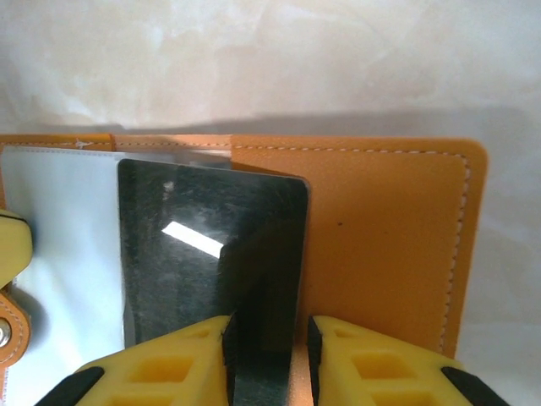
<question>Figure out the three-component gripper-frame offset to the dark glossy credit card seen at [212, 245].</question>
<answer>left by 0.017 m, up by 0.022 m, forward by 0.011 m</answer>
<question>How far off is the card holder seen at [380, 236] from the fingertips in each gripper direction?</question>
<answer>right by 0.027 m, up by 0.030 m, forward by 0.002 m</answer>
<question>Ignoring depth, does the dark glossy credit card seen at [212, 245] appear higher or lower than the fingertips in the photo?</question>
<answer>higher</answer>
